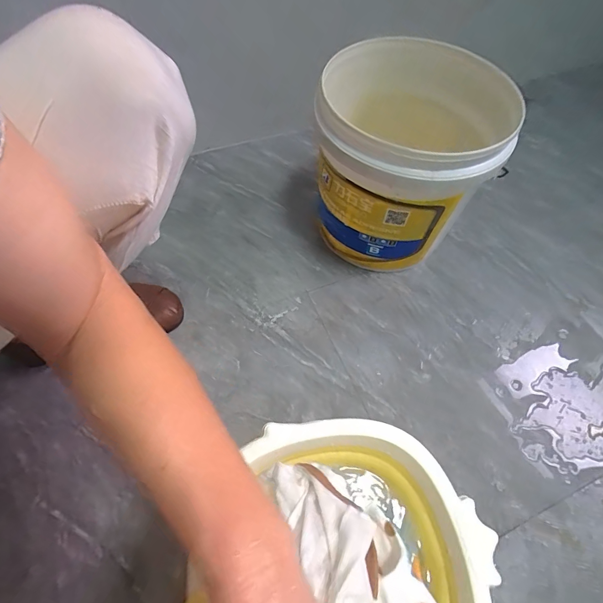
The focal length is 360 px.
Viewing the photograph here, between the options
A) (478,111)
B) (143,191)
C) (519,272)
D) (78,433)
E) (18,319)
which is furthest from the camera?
(519,272)

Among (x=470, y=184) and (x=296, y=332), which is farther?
(x=296, y=332)

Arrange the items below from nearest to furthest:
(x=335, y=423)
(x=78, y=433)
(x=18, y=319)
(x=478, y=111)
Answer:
(x=18, y=319), (x=335, y=423), (x=78, y=433), (x=478, y=111)

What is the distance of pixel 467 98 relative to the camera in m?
0.53

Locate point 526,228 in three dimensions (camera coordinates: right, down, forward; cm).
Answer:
(41.7, -13.5, 66.4)

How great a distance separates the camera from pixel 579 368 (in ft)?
1.73

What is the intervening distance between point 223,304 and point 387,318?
0.26m

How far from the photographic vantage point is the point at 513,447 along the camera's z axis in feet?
1.58

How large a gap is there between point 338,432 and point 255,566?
0.23m

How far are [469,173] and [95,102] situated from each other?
38.1 centimetres

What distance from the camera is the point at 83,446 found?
46.1cm

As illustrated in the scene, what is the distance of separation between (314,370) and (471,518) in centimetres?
25.4

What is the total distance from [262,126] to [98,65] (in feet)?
1.91

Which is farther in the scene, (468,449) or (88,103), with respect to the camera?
(468,449)

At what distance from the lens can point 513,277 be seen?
0.62 m

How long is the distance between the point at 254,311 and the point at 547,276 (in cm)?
50.2

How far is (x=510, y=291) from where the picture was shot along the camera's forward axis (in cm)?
60.3

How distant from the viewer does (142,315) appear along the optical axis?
0.872 feet

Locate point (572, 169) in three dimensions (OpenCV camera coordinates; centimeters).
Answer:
(55.7, -27.0, 73.6)

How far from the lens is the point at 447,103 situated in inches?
21.77

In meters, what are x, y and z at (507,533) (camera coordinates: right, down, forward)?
(0.250, 0.281, 0.429)

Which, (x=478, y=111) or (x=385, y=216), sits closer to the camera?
(x=385, y=216)

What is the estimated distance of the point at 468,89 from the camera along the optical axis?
0.51 m
